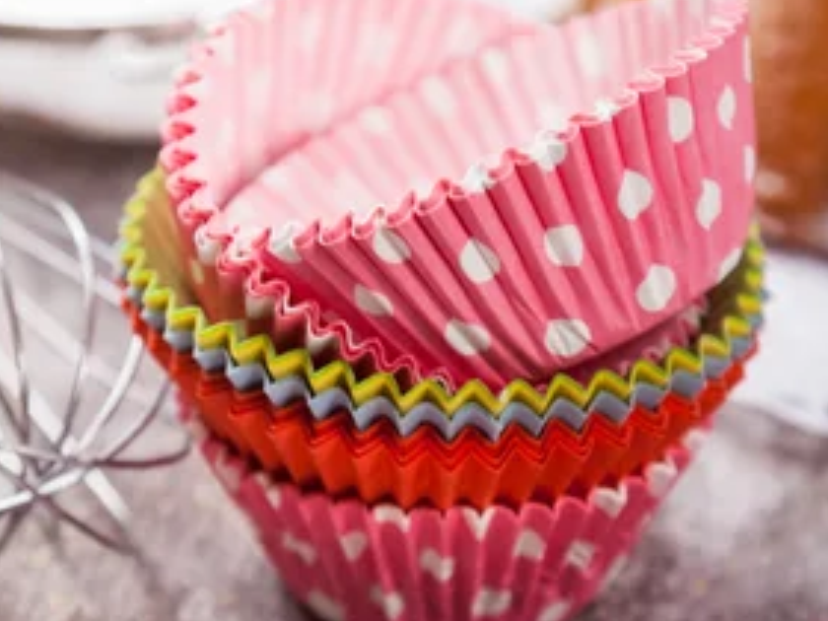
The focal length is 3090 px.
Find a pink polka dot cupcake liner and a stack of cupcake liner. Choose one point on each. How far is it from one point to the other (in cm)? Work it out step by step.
Pink polka dot cupcake liner: at (465, 178), depth: about 31.6 cm
Stack of cupcake liner: at (453, 291), depth: about 32.0 cm
Gap across the image: about 1.2 cm
Depth gap = 32.0 - 31.6 = 0.4 cm
Total distance = sqrt(gap across the image^2 + depth gap^2) = sqrt(1.2^2 + 0.4^2) = 1.3 cm
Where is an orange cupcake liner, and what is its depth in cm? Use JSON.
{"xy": [433, 453], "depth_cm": 32.7}
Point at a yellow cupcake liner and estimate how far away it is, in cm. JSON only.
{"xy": [320, 377], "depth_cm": 32.5}
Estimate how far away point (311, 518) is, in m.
0.34
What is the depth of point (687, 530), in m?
0.38
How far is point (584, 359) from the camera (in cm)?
33.0
